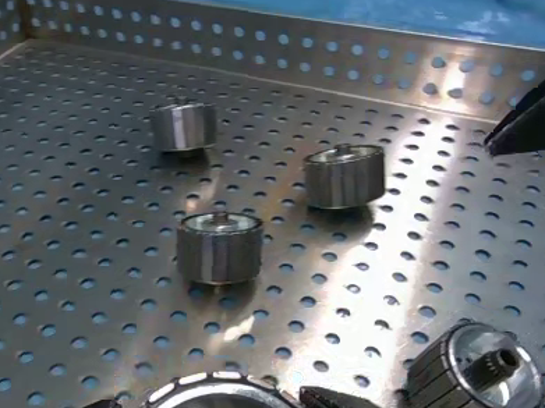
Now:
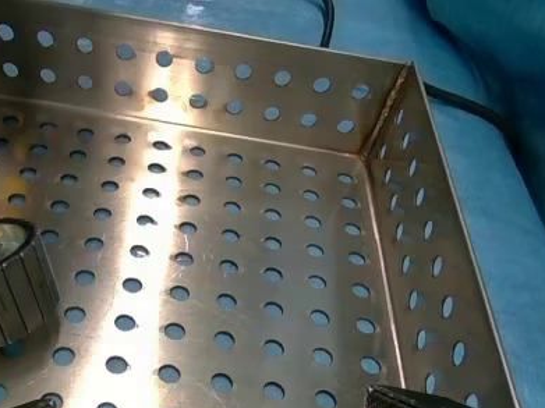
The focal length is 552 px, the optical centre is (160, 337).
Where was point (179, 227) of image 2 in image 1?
[456, 186]
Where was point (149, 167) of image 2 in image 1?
[439, 152]
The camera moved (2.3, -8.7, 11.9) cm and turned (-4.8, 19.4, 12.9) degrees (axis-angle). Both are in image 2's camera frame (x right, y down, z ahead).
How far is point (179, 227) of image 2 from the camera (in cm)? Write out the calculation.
In image 1: (456, 186)
Lens distortion: small
With the camera's turn undone = (456, 186) rotated by (4.8, -19.4, -12.9) degrees = (210, 115)
Disparity in y = 115 - 227 = -112 px
Pixels from centre = 115 - 337 = -222 px
Depth = (focal length * move down - pixels from centre * move ahead) / disparity = (552 * (-8.7) - (-222) * 11.9) / (-112) = (-4802.4 - (-2641.8)) / (-112) = -2160.6 / (-112) = 19.3 cm
